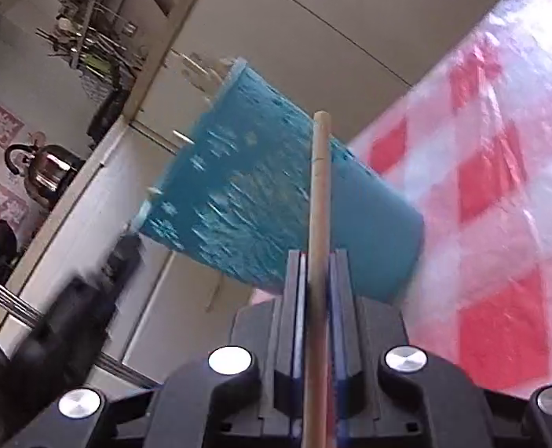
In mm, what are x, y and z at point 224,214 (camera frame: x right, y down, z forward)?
(-28, -5, 262)

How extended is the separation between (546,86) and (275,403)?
263mm

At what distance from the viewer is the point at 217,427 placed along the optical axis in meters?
0.07

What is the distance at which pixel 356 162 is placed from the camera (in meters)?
0.30

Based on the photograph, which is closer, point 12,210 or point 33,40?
point 12,210

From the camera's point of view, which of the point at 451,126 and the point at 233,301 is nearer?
the point at 451,126

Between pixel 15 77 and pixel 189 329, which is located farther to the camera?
pixel 15 77

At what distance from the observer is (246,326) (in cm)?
9.8

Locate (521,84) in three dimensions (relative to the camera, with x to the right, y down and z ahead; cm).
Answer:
(16.1, -8.8, 27.8)

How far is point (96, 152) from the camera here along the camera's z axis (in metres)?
1.52

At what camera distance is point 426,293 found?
0.27 meters

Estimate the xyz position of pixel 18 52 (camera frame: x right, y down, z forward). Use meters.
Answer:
(-1.301, -0.793, 2.042)

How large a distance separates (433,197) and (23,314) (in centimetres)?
93.1

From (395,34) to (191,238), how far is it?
1.02 meters

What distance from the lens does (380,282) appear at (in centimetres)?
29.8

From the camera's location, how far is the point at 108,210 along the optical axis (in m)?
1.46

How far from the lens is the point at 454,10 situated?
100.9cm

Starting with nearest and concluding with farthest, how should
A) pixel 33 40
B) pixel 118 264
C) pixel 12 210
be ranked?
pixel 118 264 → pixel 12 210 → pixel 33 40

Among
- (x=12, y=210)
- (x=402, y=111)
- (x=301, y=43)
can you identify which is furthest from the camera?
(x=12, y=210)

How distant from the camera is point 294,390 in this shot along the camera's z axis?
0.08m

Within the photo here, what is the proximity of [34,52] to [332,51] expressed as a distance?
1.59 meters

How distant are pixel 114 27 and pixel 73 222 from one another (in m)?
0.94

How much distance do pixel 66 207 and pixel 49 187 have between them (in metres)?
0.35
